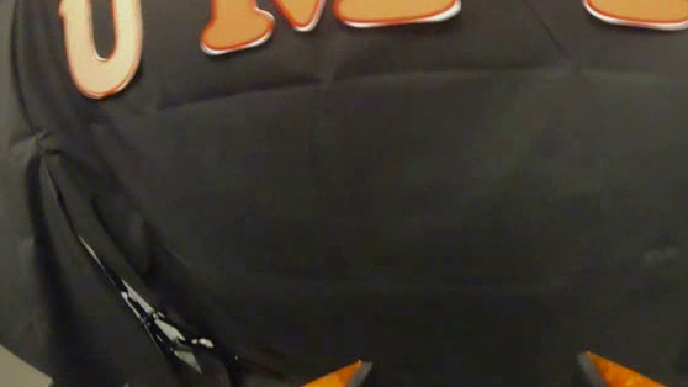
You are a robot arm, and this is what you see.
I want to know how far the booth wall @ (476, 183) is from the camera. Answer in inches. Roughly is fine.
22
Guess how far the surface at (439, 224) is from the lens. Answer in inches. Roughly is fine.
24
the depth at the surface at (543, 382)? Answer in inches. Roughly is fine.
29
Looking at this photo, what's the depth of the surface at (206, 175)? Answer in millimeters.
727
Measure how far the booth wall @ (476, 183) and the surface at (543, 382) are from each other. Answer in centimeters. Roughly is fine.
59
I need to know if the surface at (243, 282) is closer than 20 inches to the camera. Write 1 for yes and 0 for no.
0
